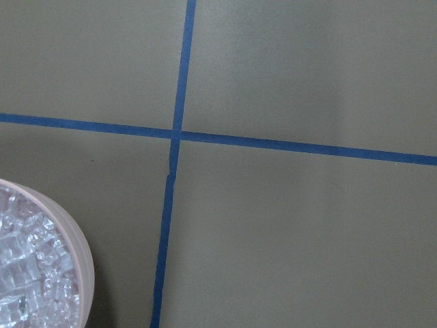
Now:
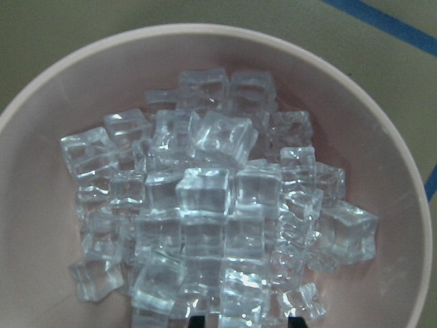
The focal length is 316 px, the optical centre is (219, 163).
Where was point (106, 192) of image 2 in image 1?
out of view
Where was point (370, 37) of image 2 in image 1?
[94, 138]
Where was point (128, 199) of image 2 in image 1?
out of view
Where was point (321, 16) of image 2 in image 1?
[63, 136]
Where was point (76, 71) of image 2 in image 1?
out of view
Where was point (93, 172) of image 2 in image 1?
out of view
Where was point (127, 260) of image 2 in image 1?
out of view
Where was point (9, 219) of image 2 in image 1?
out of view
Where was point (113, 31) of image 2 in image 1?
out of view
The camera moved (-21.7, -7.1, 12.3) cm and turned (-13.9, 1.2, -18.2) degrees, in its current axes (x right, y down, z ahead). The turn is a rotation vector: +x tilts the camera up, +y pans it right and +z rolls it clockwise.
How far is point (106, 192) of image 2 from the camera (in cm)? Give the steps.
In image 1: out of view, so can't triangulate
Depth by eye: about 18.3 cm
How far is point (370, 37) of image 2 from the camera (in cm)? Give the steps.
In image 1: (94, 138)
Lens distortion: small
With the camera's turn undone = (94, 138) rotated by (13.9, -1.2, 18.2) degrees = (106, 16)
Parallax in x = 106 - 370 = -264 px
Pixels from centre = 106 - 219 = -113 px
Depth = (focal length * move right - pixels from centre * move ahead) / parallax = (316 * (-21.7) - (-113) * 12.3) / (-264) = (-6857.2 - (-1389.9)) / (-264) = -5467.3 / (-264) = 20.7 cm
